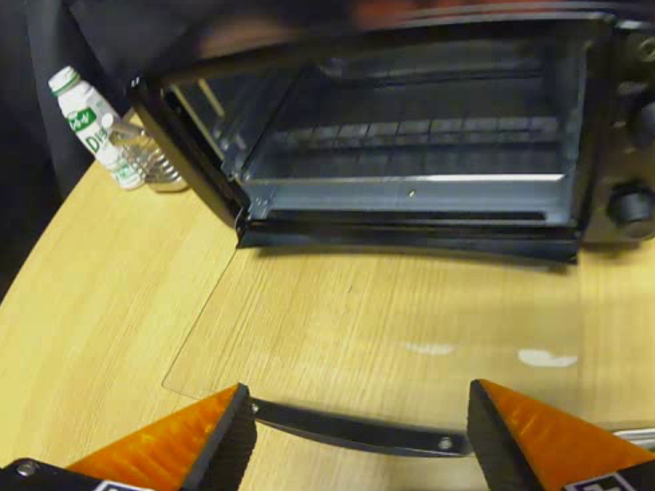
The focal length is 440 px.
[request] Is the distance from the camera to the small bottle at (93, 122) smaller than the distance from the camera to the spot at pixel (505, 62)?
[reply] no
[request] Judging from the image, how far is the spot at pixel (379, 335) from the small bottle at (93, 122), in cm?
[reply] approx. 37.6 cm
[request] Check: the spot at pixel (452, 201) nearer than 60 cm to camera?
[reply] yes
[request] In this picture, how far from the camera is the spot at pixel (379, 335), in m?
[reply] approx. 0.275 m
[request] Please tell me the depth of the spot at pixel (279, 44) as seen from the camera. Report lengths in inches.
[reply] approx. 7.4 in
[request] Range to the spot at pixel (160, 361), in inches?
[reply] approx. 13.0 in
